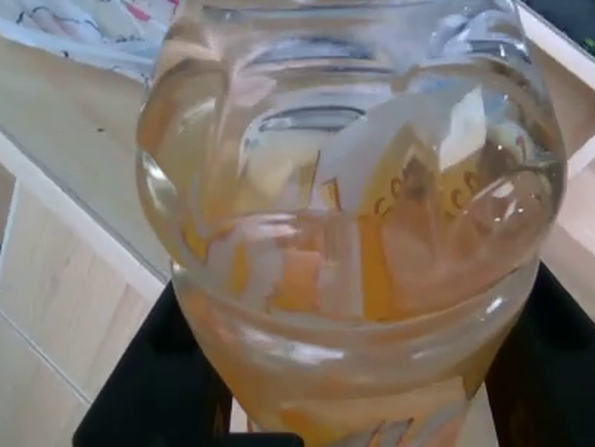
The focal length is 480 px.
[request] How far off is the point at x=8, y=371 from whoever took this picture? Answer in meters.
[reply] 0.407 meters.
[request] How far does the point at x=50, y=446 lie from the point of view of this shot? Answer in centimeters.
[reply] 43.1 centimeters.
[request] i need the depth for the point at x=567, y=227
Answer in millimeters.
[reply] 590 millimeters.
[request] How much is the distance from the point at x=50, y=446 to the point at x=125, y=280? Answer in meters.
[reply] 0.269 meters.
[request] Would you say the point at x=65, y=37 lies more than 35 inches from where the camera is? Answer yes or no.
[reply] No.
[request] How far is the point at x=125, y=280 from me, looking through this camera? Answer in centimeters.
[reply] 26.1 centimeters.
